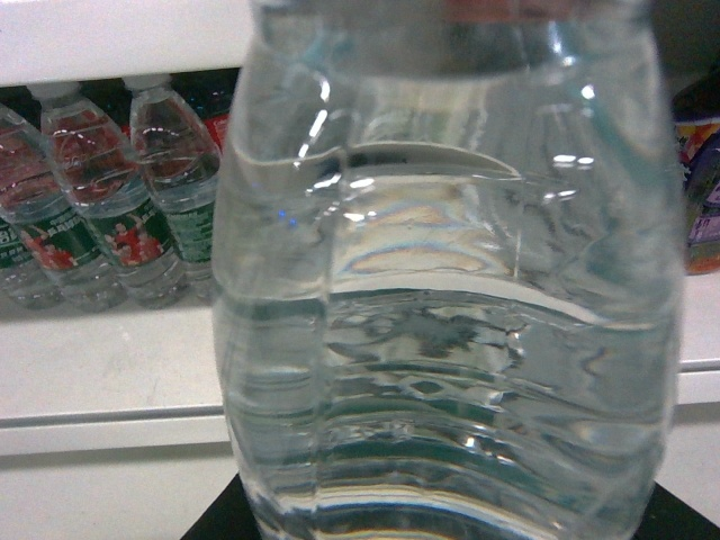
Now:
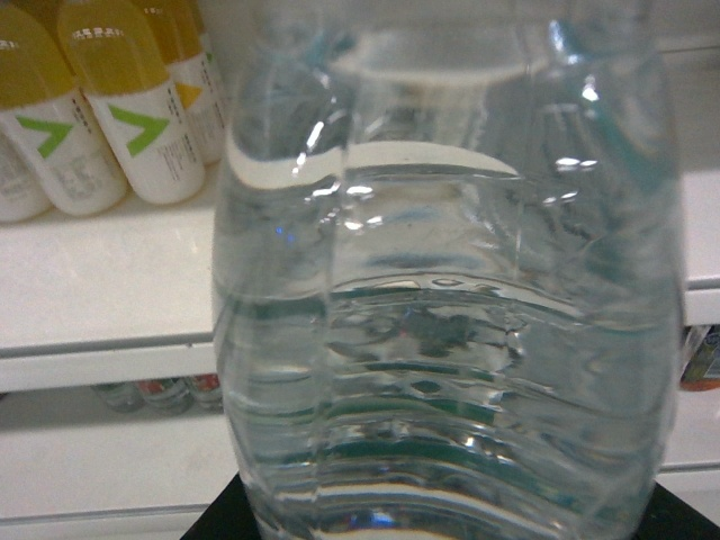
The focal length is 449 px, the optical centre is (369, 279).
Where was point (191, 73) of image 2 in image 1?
out of view
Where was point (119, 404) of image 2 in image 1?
[25, 277]
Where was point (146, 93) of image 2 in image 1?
out of view
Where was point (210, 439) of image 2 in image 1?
[146, 327]
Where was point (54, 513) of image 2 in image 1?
out of view
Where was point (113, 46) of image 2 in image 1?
out of view
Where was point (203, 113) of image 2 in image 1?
out of view
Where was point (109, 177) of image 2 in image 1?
out of view
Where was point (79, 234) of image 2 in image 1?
out of view
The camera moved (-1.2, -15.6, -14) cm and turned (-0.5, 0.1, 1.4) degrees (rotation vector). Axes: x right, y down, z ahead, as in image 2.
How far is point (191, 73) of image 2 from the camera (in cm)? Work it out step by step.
Match in image 1: out of view, so can't triangulate
Estimated depth: about 36.6 cm
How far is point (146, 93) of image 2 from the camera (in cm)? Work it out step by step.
Match in image 1: out of view, so can't triangulate
Estimated depth: about 33.5 cm
